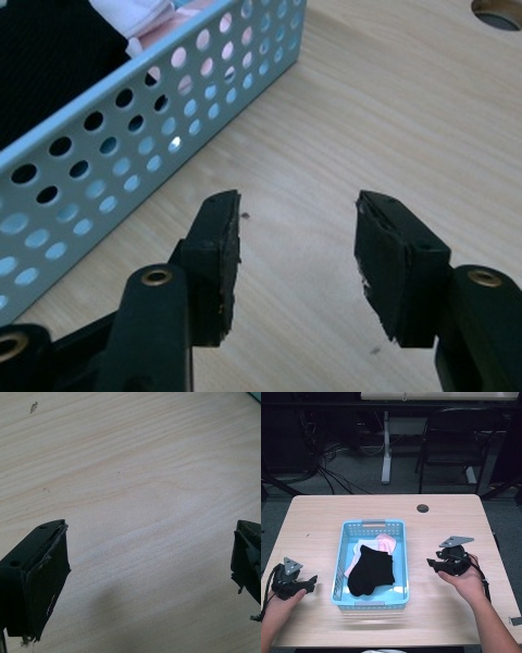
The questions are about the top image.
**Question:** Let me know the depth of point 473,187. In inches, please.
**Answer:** Approximately 7.9 inches.

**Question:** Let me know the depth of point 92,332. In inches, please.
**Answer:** Approximately 2.6 inches.

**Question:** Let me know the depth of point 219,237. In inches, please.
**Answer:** Approximately 3.1 inches.

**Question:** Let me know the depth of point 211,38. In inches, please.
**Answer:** Approximately 6.3 inches.

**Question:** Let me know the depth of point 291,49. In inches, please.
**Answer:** Approximately 9.0 inches.

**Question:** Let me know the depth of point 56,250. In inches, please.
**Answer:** Approximately 6.2 inches.

